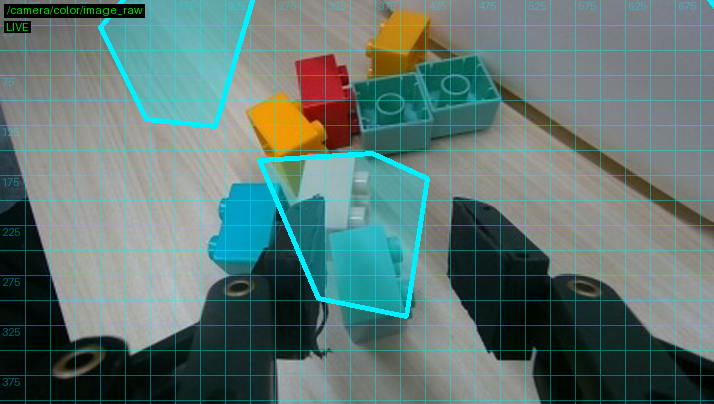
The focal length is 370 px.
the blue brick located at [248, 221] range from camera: 130 millimetres.
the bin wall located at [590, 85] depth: 142 millimetres.
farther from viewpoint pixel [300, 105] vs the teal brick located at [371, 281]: Pixel [300, 105].
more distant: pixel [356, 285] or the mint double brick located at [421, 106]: The mint double brick located at [421, 106].
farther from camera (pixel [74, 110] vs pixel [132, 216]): Pixel [74, 110].
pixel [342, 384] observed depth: 129 millimetres.
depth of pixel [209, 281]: 153 millimetres.
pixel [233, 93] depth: 209 millimetres.
